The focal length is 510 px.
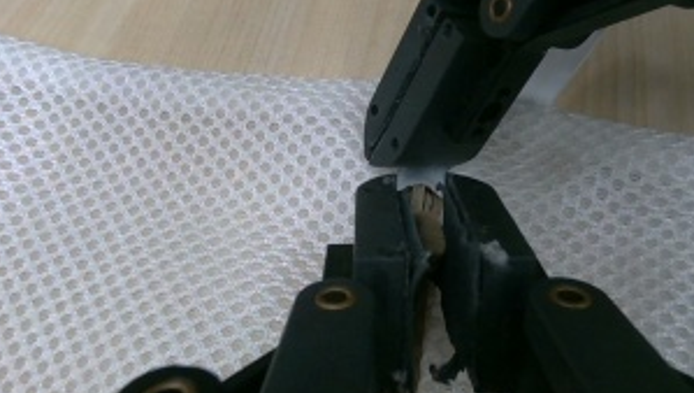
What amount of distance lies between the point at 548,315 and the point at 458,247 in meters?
0.02

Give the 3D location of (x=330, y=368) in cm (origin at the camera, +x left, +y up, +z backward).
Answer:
(0.2, -1.9, -5.8)

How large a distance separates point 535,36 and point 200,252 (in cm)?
8.9

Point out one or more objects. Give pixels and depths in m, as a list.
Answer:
- tan zipper strip (423, 203): 0.103 m

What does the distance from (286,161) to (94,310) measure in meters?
0.06

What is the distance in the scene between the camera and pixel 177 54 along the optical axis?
156mm

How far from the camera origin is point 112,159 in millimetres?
138

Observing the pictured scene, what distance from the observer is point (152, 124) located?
0.463 ft

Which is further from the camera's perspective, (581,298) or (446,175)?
(446,175)

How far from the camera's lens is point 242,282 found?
0.12m

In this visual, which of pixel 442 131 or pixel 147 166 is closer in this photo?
pixel 442 131

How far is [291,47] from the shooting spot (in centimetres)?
15.4

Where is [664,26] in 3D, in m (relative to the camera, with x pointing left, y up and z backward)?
(-0.096, 0.051, -0.144)

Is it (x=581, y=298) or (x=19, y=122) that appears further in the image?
(x=19, y=122)

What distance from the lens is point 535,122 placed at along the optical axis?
125 mm

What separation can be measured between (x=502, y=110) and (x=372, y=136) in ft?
0.09

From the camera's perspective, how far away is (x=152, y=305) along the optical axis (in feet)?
0.40

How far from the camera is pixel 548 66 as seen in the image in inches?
4.76
